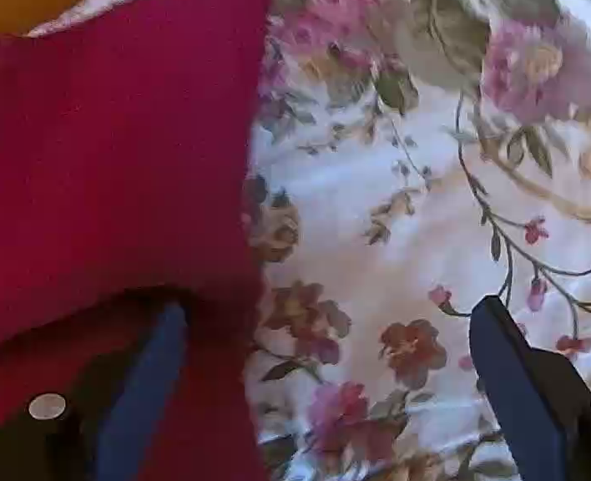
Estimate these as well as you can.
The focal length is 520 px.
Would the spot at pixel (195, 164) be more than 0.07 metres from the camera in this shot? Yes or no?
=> yes
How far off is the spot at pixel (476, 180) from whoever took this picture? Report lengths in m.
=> 0.164 metres
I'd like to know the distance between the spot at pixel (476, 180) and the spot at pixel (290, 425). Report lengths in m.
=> 0.098 metres
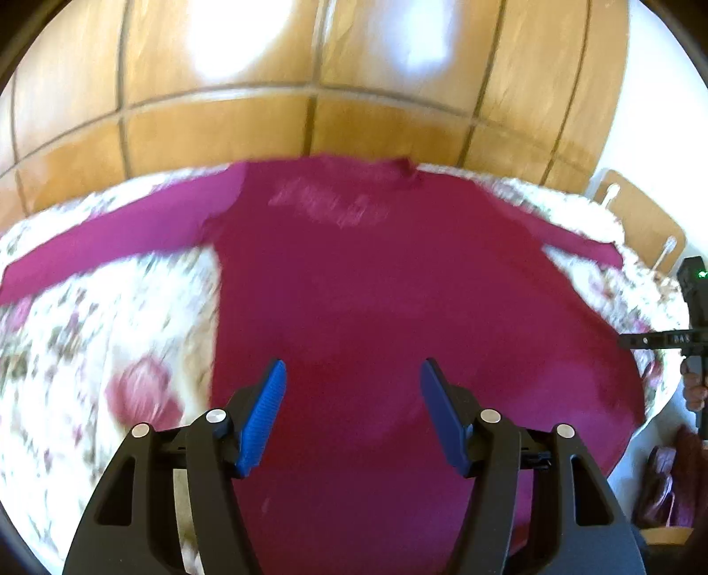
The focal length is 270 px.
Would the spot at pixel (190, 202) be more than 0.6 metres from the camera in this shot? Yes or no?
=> no
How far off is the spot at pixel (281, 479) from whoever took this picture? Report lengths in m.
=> 0.102 metres
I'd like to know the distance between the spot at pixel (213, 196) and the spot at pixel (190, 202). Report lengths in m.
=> 0.030 metres
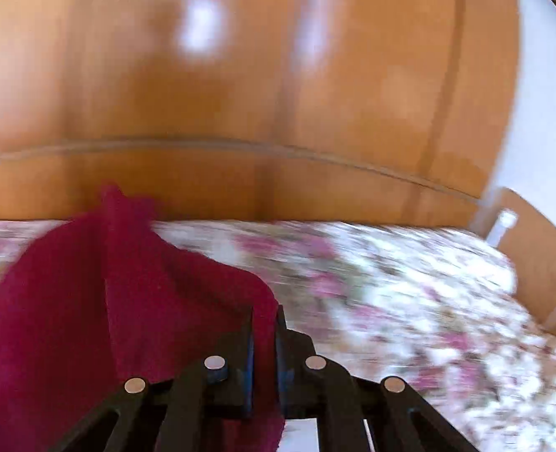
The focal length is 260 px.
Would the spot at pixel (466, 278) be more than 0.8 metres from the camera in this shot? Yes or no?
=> no
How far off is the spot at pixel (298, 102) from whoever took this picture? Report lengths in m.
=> 0.445 metres
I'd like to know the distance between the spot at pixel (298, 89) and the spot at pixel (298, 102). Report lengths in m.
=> 0.027 metres
